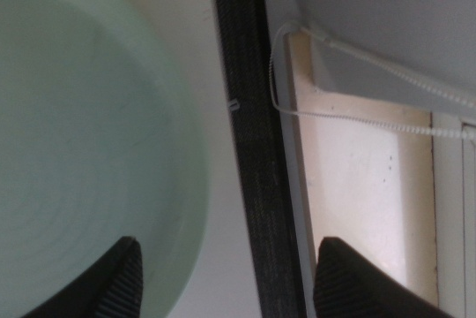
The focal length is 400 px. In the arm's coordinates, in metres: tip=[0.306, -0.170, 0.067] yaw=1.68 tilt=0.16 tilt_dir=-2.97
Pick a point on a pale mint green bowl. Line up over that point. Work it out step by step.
Pale mint green bowl: pixel (49, 168)
Going straight down, the gripper lands at: (224, 196)
Offset right in the picture ≈ -0.077 m
Offset up in the picture ≈ 0.015 m
Picture right, in the arm's axes = (cos(yaw), sin(yaw)) = (cos(1.68), sin(1.68)) = (-0.109, 0.994)
Picture up, in the arm's axes = (-sin(yaw), cos(yaw)) = (-0.994, -0.109)
Move = offset right × picture right + offset up × picture up = -0.077 × (-0.109, 0.994) + 0.015 × (-0.994, -0.109) = (-0.007, -0.078) m
Target = tip + move = (0.306, -0.170) + (-0.007, -0.078) = (0.299, -0.248) m
Distance to move = √((-0.007)² + (-0.078)²) = 0.078 m
Already lined up (within 0.02 m)? 0.078 ≥ 0.02, so no
